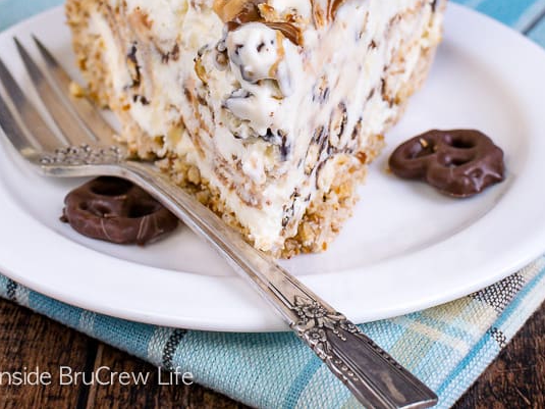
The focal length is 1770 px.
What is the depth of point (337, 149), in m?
0.394
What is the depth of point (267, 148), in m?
0.364
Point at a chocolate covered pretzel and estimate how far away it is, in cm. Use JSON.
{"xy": [116, 212], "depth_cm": 38.0}
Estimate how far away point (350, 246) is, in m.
0.378
